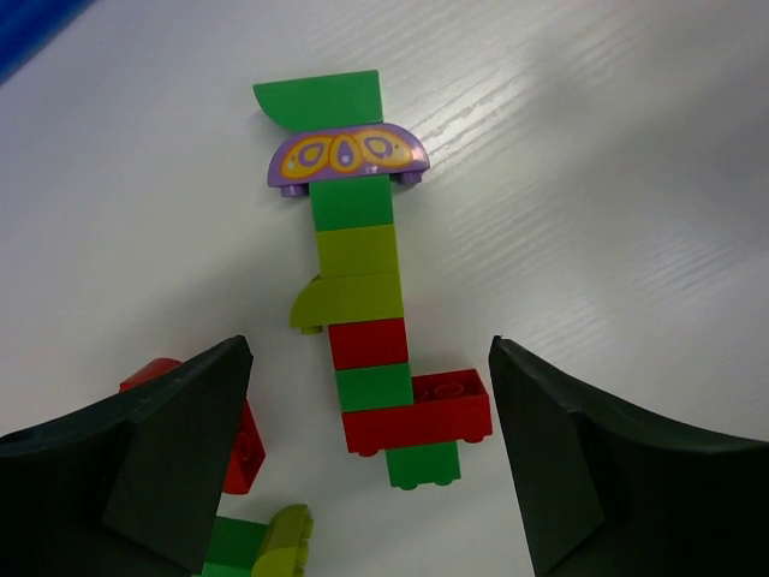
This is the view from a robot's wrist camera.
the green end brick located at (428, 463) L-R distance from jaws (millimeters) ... 24 right
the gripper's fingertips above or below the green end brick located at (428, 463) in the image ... above
